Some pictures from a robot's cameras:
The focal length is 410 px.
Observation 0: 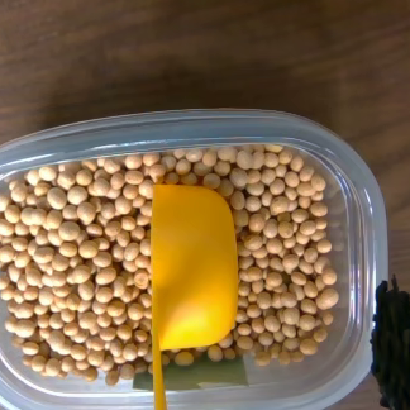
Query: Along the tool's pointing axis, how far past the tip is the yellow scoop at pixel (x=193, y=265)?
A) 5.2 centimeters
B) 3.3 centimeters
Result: A
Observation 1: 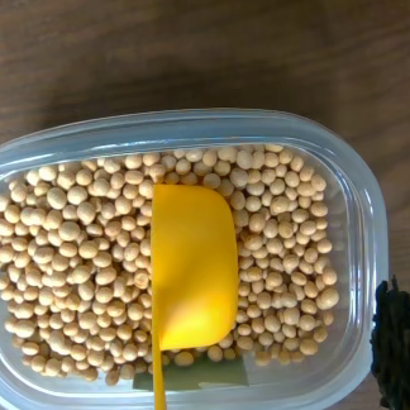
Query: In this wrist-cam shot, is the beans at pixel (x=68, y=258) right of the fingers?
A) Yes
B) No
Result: B
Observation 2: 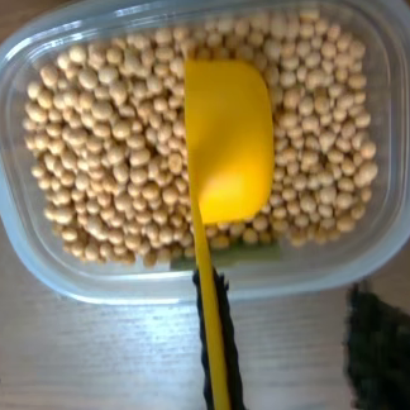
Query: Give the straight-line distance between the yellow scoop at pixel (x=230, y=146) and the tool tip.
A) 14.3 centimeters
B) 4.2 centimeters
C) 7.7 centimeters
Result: C
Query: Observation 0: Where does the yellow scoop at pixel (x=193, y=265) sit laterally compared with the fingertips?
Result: Right 1.4 centimeters.
